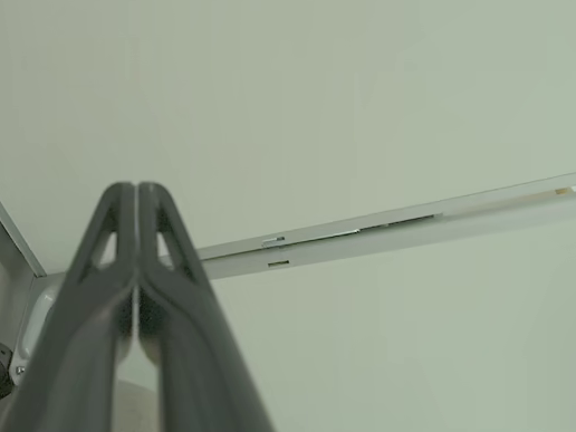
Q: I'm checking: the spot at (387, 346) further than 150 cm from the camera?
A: no
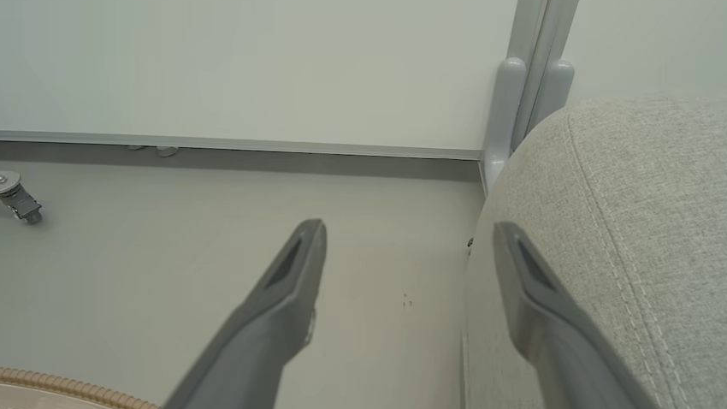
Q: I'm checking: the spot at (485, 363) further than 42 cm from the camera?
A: no
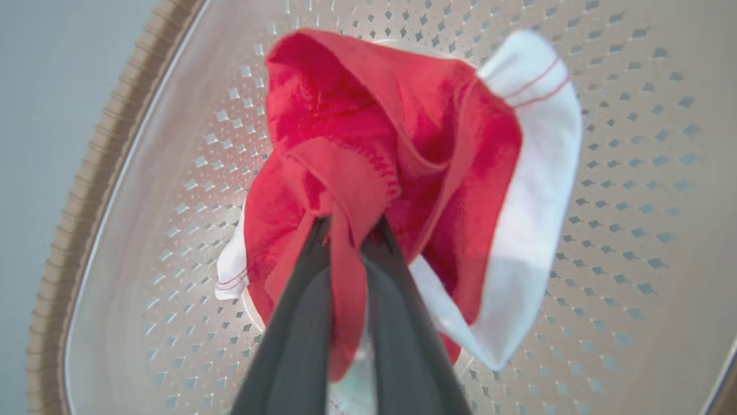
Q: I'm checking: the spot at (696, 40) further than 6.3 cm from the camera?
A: yes
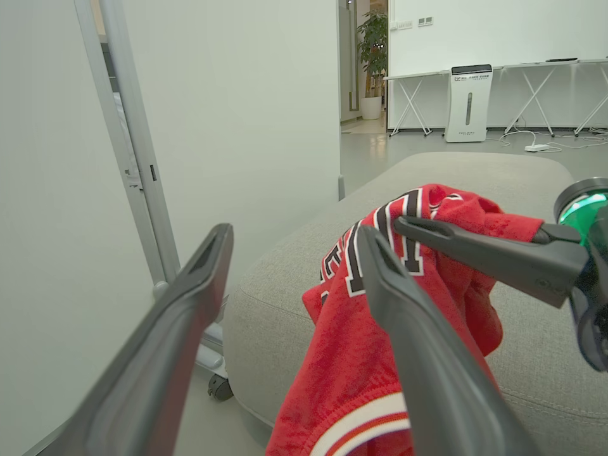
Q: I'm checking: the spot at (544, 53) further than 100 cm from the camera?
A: yes
